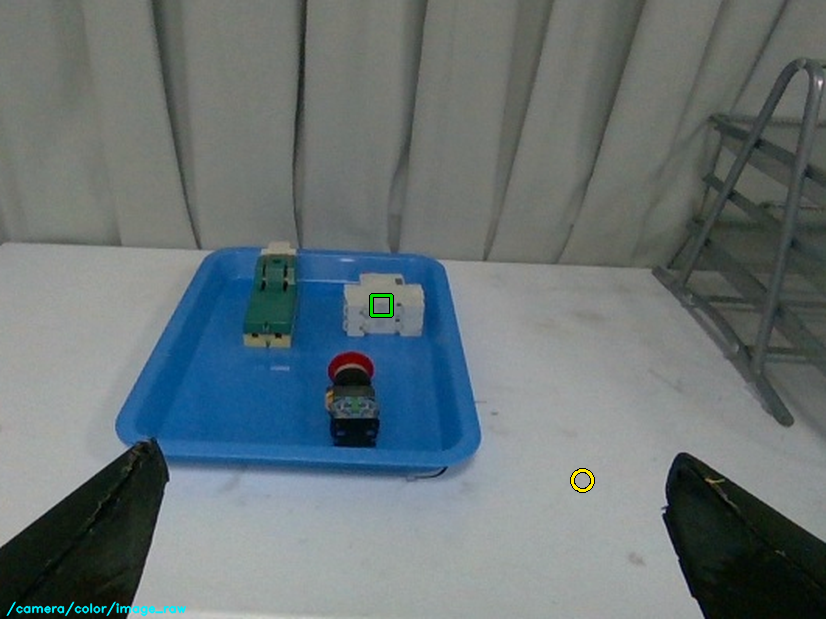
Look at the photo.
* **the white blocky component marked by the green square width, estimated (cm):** 7.5
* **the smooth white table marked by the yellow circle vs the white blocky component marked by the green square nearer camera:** smooth white table
